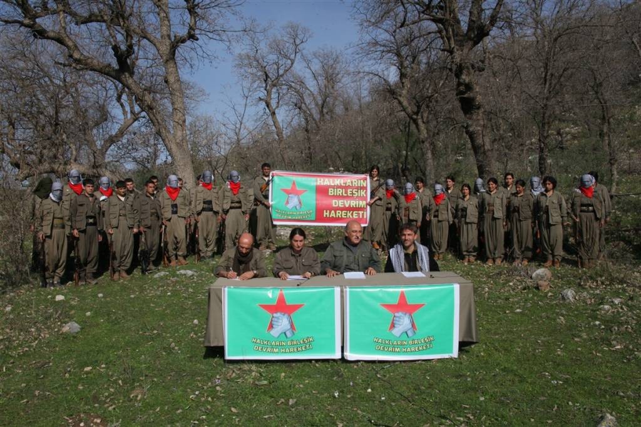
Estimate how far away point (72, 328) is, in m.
7.625
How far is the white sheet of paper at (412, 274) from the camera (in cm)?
650.4
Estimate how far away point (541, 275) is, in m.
9.914
